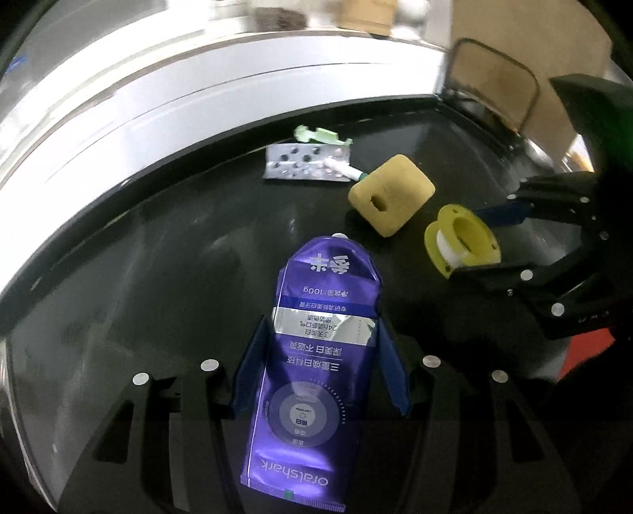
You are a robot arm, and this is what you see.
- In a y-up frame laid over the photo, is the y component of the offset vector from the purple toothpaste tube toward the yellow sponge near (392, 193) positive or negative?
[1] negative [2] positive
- 2
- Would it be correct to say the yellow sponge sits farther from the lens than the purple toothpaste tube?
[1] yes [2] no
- 1
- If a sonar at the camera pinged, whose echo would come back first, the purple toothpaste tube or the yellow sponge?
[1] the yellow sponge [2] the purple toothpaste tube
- 2
